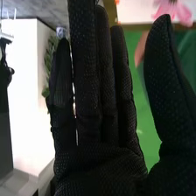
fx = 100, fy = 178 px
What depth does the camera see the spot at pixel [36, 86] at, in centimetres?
Its depth is about 255.5 cm.
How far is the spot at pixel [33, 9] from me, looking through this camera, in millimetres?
The spot at pixel [33, 9] sits about 2277 mm away.
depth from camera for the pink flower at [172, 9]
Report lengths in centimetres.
Somewhere near 20.4 cm.
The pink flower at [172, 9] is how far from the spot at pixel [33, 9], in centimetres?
Roughly 286.0 cm.
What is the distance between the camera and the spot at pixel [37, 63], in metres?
2.520 m.
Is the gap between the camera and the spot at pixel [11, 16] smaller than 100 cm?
no
